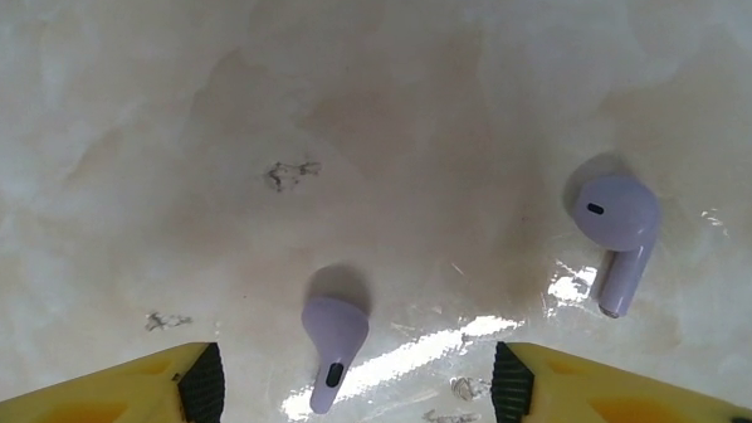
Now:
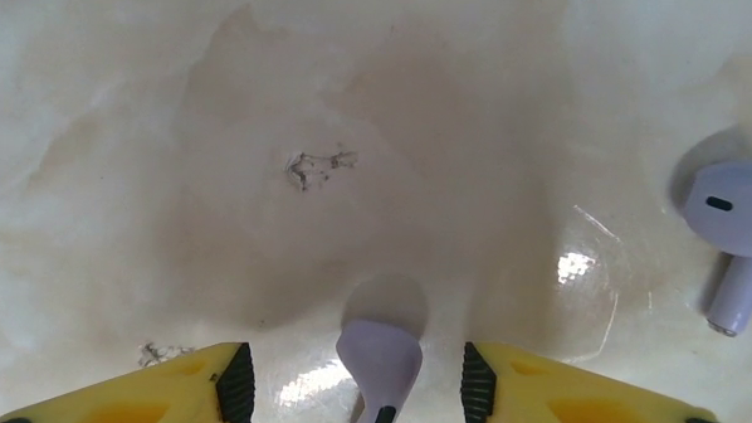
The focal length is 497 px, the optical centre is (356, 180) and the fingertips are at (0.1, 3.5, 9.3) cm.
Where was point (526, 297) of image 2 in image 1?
[455, 284]
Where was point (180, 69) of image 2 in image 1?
[187, 95]
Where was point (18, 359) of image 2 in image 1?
[50, 322]
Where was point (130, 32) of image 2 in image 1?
[149, 66]
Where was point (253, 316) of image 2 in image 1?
[237, 292]
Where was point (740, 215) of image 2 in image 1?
[611, 218]
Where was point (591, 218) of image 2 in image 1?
[505, 220]
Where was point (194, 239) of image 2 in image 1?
[193, 229]
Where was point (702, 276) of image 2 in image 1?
[594, 269]
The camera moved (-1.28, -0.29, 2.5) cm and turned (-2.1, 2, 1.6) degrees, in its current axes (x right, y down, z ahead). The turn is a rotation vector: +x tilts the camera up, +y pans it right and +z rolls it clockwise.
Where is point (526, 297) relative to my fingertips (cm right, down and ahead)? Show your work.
In image 1: (455, 284)
Lens distortion: small
With the camera's turn undone = (455, 284) rotated by (2.1, -2, -1.6) degrees = (439, 262)
Shift in x = 439 − 526 = -87 px
Pixels from centre = 439 − 356 = 83 px
Depth = (focal length × move right − pixels from centre × move ahead) ÷ shift = (497 × (-1.28) − 83 × 2.5) ÷ (-87) = (-636.16 − 207.5) ÷ (-87) = -843.66 ÷ (-87) = 9.7 cm
Right of the camera = (x − centre x) × depth ÷ focal length = (526 − 356) × 9.7 ÷ 497 = 3.3 cm
Down from the camera = (y − centre y) × depth ÷ focal length = (297 − 180) × 9.7 ÷ 497 = 2.3 cm
Offset = (right, down, depth) − fingertips = (3.3, 2.3, 9.7) − (0.1, 3.5, 9.3) = (3.2, -1.2, 0.4) cm
Would the fingertips close on that exact spot? maybe
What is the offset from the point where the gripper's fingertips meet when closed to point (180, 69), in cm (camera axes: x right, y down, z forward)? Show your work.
In image 1: (187, 95)
Lens distortion: small
With the camera's turn undone = (187, 95) rotated by (2.1, -2, -1.6) degrees = (164, 80)
Shift in x = 164 − 180 = -16 px
Pixels from centre = 164 − 356 = -192 px
Depth = (focal length × move right − pixels from centre × move ahead) ÷ shift = (497 × (-1.28) − (-192) × 2.5) ÷ (-16) = (-636.16 − (-480)) ÷ (-16) = -156.16 ÷ (-16) = 9.8 cm
Right of the camera = (x − centre x) × depth ÷ focal length = (180 − 356) × 9.8 ÷ 497 = -3.5 cm
Down from the camera = (y − centre y) × depth ÷ focal length = (69 − 180) × 9.8 ÷ 497 = -2.2 cm
Offset = (right, down, depth) − fingertips = (-3.5, -2.2, 9.8) − (0.1, 3.5, 9.3) = (-3.6, -5.7, 0.5) cm
Would the fingertips close on that exact spot? no
